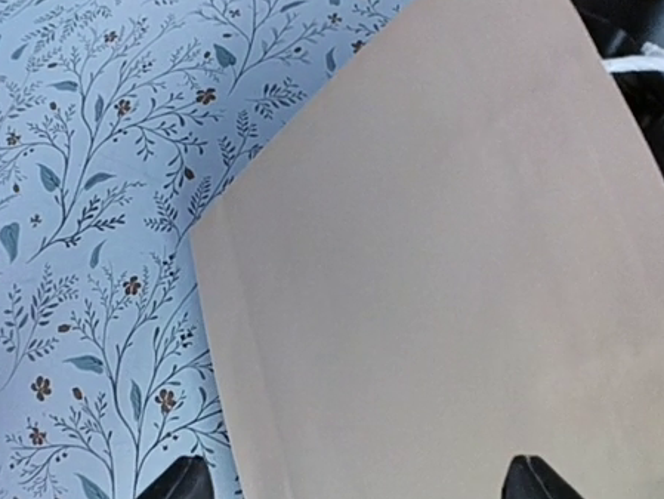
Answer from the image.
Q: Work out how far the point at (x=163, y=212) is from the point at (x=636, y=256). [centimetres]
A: 34.7 cm
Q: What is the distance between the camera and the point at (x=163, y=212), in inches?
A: 15.0 in
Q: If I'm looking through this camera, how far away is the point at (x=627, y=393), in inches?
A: 4.1 in
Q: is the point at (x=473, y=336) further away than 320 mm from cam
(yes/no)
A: No
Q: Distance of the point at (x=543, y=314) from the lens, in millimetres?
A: 126 mm
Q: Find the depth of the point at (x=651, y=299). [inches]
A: 4.0 in
